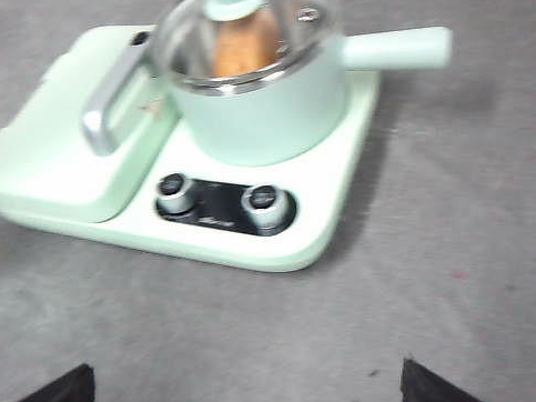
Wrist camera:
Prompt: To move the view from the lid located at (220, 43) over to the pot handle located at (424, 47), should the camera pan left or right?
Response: right

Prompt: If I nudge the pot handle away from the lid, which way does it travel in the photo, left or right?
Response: right

